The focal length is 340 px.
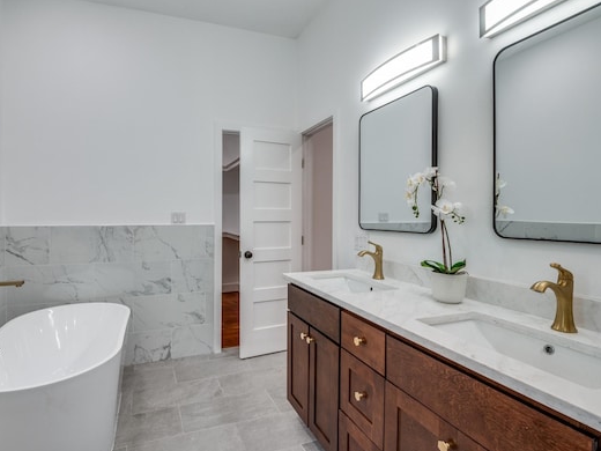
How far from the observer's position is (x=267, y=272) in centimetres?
319

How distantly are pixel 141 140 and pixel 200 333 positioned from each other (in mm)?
1788

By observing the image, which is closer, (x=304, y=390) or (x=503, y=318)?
(x=503, y=318)

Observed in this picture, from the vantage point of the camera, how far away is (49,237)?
260 centimetres

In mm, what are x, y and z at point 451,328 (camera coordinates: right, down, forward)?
(563, 391, 1338)

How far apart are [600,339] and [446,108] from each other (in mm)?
1145

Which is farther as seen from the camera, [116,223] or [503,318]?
[116,223]

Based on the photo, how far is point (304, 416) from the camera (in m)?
1.92

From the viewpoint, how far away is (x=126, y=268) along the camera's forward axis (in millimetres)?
2823

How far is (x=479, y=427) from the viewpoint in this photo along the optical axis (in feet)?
3.06

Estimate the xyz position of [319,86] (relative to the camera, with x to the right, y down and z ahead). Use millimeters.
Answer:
(153, -1194, 3010)

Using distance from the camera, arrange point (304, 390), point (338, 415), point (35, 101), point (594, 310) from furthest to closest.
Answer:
1. point (35, 101)
2. point (304, 390)
3. point (338, 415)
4. point (594, 310)

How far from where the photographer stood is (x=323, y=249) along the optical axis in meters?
3.84

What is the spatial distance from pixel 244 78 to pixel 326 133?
1129 millimetres

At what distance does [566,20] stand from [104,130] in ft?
9.63

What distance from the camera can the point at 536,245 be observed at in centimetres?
136

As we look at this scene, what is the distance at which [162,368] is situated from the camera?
280 centimetres

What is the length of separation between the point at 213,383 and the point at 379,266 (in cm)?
157

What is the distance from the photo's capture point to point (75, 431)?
4.62 ft

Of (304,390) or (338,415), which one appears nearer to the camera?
(338,415)

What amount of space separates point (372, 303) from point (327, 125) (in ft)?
6.35

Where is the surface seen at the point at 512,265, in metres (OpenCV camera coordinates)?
(0.84, 0.16, 1.44)

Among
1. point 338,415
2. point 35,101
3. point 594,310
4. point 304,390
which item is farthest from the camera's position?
point 35,101
